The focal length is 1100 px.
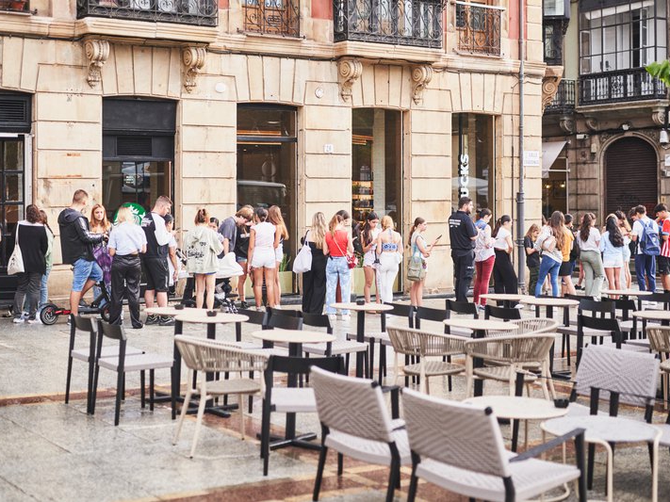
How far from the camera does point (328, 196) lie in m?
21.3

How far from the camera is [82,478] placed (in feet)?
24.2

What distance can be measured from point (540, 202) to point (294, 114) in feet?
21.6

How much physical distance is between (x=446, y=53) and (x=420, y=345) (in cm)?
1446

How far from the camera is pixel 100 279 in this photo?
54.6 ft

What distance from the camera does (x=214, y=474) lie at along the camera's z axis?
7.58 metres

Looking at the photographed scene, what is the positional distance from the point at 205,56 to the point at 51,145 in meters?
3.20

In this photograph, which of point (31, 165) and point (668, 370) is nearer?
point (668, 370)

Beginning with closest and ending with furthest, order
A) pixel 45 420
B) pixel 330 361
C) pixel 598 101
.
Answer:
pixel 330 361, pixel 45 420, pixel 598 101

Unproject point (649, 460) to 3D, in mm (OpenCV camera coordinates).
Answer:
(2301, 1529, 8065)

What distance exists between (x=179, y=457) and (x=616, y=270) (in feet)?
47.6

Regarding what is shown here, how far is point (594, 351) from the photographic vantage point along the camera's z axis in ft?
26.0

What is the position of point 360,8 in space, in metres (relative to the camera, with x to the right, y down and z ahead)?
(0.49, -4.71, 21.41)

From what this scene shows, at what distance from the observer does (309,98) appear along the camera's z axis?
69.5 feet

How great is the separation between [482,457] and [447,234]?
17.4 metres

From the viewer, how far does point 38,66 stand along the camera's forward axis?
18433 mm

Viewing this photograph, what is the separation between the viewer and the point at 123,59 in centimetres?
1910

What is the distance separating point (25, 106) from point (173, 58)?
9.03ft

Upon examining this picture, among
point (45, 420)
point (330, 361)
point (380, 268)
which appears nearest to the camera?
point (330, 361)

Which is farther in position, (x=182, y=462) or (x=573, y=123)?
(x=573, y=123)

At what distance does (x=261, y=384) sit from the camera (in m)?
8.35

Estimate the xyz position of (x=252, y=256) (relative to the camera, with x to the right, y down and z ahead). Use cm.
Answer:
(-137, 9, 1822)

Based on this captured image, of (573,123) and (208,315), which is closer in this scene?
(208,315)
